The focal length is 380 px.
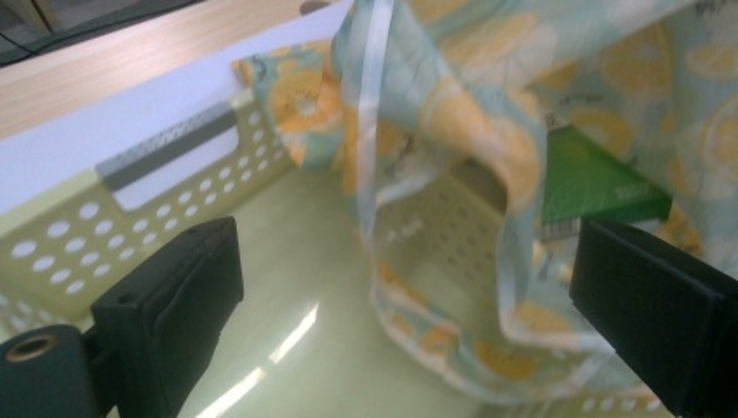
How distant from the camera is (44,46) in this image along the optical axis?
119.2 cm

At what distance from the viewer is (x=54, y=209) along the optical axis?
0.586 ft

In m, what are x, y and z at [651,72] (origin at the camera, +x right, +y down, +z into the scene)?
(0.174, -0.085, 0.231)

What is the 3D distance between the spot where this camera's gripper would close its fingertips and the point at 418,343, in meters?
0.143

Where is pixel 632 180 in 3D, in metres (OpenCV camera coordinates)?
(0.192, -0.021, 0.274)

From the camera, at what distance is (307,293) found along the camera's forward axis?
260 millimetres

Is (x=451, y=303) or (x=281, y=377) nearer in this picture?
(x=281, y=377)

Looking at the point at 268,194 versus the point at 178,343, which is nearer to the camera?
the point at 178,343

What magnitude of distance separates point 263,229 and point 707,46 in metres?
0.288

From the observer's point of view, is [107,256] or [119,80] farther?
[119,80]

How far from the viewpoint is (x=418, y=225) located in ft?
0.886

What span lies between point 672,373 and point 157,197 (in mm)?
243

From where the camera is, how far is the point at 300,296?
0.847ft

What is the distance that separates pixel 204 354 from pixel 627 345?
3.41 inches

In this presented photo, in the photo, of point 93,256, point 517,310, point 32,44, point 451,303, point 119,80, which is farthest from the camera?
point 32,44

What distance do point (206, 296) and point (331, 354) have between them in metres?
0.184

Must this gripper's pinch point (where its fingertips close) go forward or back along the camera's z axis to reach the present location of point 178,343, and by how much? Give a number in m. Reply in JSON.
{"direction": "back", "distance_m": 0.048}

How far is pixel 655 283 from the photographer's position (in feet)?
0.230

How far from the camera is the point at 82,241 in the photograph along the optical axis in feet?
0.655

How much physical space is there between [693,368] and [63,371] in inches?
3.81

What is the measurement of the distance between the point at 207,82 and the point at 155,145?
164 mm

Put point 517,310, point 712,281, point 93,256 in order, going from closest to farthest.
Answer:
point 712,281 → point 517,310 → point 93,256

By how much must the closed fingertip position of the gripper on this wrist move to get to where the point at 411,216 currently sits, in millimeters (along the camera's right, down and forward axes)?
(21, -2, 157)

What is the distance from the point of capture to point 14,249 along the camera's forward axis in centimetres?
17.4

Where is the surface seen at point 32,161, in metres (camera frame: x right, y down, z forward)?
(-0.248, -0.036, 0.276)

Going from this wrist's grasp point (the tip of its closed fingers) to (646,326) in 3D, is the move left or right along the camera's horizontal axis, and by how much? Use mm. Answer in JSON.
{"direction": "right", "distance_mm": 44}

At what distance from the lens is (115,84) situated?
347 millimetres
